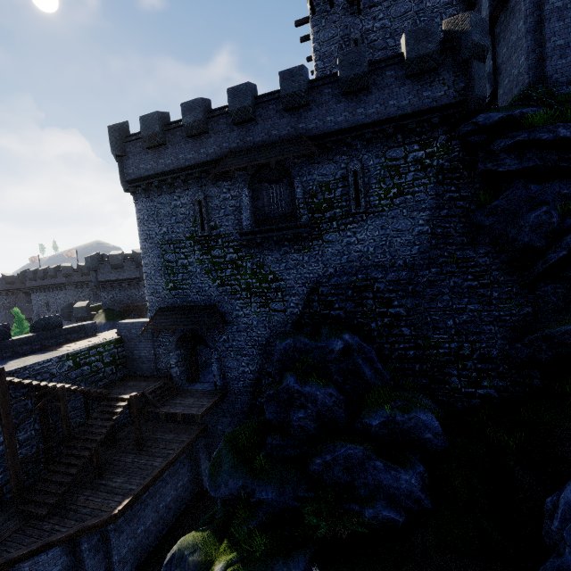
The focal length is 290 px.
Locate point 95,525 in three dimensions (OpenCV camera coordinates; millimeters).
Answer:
(-7860, 9922, 11781)

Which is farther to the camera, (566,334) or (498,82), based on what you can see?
(498,82)

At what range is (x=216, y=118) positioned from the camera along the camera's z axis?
16422 mm

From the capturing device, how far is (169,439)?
17.4 metres

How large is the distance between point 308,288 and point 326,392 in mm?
5871

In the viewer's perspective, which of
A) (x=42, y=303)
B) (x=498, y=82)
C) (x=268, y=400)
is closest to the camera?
(x=268, y=400)

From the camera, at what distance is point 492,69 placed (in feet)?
49.5

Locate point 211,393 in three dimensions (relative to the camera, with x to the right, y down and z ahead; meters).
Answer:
(-4.63, 6.77, 17.97)

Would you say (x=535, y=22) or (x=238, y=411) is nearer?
(x=535, y=22)

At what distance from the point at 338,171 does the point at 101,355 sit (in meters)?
18.5

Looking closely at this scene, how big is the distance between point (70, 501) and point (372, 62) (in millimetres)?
24982

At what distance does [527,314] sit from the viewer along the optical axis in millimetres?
12422

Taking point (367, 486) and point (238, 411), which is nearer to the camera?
point (367, 486)

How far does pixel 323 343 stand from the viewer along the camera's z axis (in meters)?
13.5

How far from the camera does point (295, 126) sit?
15117 millimetres

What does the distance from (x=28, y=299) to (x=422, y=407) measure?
77.3 meters

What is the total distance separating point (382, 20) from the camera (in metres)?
18.8

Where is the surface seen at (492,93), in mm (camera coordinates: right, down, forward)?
(11247, -10470, 15547)

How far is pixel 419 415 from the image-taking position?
435 inches

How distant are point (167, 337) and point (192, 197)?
9372 millimetres

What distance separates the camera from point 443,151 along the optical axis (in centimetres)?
1355

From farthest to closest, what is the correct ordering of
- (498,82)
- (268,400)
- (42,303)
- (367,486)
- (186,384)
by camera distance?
(42,303) > (186,384) > (498,82) > (268,400) > (367,486)

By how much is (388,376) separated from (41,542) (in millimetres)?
15606
